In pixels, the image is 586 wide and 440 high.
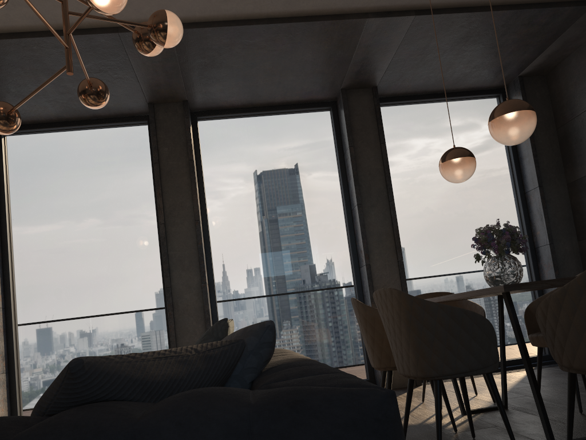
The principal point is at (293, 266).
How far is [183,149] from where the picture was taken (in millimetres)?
4905

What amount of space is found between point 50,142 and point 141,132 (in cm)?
90

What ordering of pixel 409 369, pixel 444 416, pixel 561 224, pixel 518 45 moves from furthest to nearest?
pixel 561 224 > pixel 518 45 > pixel 444 416 > pixel 409 369

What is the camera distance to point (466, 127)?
18.1 feet

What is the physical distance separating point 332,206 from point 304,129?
879 mm

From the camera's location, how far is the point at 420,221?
17.5 feet

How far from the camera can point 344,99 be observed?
510 cm

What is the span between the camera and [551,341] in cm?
208

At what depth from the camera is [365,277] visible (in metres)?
4.96

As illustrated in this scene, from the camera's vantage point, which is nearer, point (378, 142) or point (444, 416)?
point (444, 416)

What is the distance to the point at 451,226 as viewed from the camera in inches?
211

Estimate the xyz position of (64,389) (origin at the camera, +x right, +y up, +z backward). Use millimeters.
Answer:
(-468, -252, -1033)

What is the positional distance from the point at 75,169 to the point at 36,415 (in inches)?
175

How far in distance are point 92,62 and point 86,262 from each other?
1861 millimetres

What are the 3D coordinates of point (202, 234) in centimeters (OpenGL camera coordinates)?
(-88, 31, -488)

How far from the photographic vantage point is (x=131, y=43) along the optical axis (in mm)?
3901

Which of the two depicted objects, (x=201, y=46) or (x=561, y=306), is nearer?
(x=561, y=306)

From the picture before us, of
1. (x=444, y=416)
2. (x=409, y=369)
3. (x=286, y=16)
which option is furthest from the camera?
(x=286, y=16)

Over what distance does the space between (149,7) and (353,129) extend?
7.46 feet

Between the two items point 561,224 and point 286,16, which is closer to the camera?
point 286,16

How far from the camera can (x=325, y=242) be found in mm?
5194

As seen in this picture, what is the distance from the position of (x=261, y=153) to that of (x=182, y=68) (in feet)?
3.98

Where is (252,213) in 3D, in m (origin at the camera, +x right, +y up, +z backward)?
(-0.41, 0.53, -5.16)
